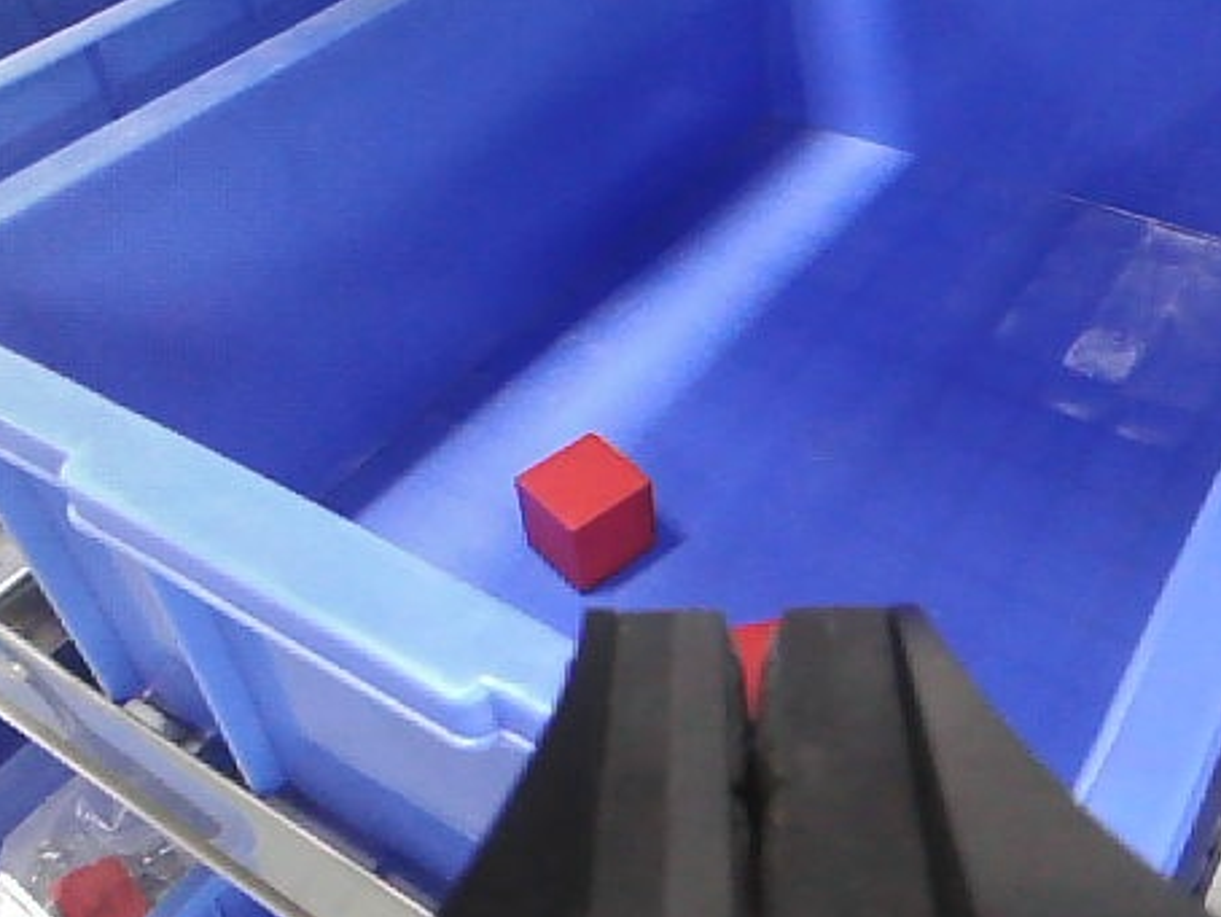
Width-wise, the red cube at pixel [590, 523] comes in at 4.9 cm.
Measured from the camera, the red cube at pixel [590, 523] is 46.3 cm away.
